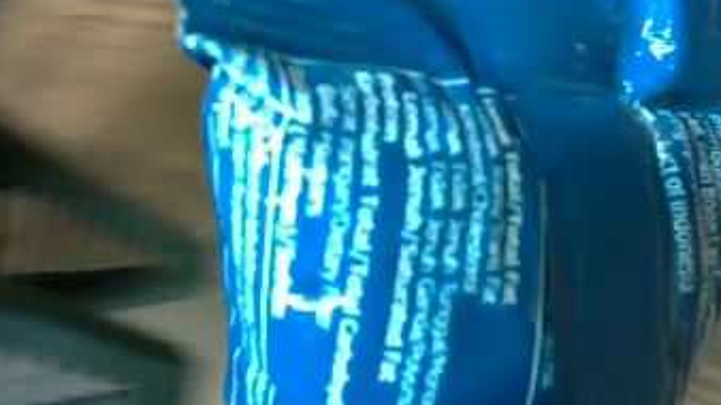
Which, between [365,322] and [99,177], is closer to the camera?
[365,322]

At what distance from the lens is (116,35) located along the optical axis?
0.33 metres

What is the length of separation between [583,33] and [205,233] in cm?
22.7

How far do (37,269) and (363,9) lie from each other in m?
0.16

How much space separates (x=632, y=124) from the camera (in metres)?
0.06

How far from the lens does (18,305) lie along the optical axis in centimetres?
14.0

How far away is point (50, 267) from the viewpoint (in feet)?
0.63

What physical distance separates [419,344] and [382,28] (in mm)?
28

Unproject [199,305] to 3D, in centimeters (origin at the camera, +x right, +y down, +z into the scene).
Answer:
(-5.9, 3.8, 27.5)

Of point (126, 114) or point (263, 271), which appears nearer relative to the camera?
point (263, 271)

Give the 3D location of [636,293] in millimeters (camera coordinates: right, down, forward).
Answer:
(25, 8, 59)

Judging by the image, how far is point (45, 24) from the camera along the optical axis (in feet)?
1.20

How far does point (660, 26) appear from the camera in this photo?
6.9 cm

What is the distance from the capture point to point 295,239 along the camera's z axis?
0.06 meters

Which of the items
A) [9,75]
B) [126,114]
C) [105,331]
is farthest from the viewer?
[9,75]

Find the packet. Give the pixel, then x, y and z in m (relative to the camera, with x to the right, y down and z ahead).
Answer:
[470,246], at (0.009, 0.003, 0.054)

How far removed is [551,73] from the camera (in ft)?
0.21

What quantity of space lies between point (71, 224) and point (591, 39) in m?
0.16
